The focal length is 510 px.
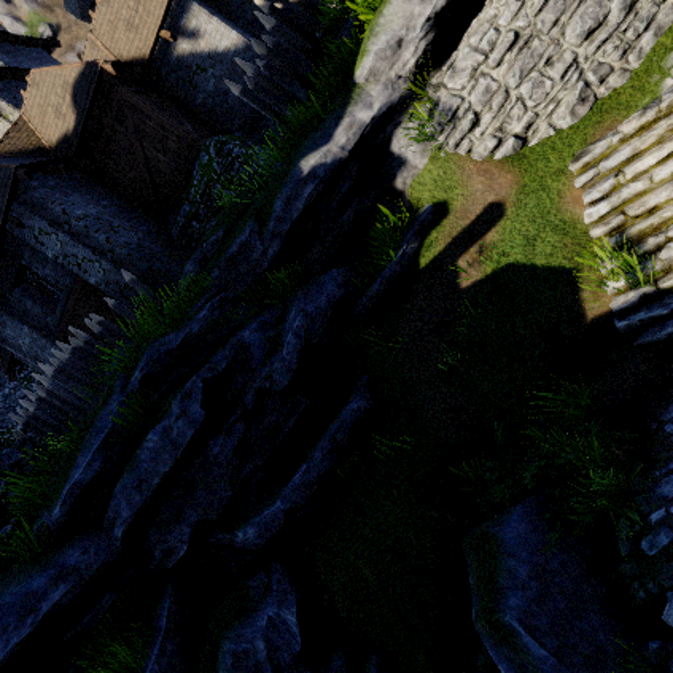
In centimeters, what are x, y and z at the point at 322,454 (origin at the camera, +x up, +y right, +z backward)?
(-214, -30, -889)

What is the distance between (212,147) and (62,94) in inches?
221

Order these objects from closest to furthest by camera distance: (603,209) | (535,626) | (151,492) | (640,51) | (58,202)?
1. (535,626)
2. (151,492)
3. (603,209)
4. (640,51)
5. (58,202)

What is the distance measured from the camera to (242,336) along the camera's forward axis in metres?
9.21

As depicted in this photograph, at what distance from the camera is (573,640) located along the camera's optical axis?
551cm

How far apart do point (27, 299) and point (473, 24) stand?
572 inches

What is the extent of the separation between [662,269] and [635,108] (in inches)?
122

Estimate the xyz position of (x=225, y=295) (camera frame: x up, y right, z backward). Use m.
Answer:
(0.77, -2.29, -10.15)

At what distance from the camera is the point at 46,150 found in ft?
57.0

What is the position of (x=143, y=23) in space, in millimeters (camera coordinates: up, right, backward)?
(10564, -6762, -18315)

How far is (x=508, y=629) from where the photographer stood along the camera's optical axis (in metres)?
5.44

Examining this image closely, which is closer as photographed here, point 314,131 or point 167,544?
point 167,544

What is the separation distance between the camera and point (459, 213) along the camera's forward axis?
10806mm

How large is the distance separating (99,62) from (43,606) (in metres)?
15.4

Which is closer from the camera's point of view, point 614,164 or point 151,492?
point 151,492

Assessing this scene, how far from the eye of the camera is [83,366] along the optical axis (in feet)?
38.3

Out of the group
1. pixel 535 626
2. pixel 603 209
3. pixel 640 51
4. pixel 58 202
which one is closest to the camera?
pixel 535 626

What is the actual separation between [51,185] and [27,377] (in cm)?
1765

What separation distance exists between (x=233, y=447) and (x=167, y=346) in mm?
2315

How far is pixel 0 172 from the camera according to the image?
14.5 meters

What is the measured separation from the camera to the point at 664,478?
669 cm

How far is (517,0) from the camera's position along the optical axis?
10.0 metres

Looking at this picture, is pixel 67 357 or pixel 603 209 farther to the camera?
pixel 67 357
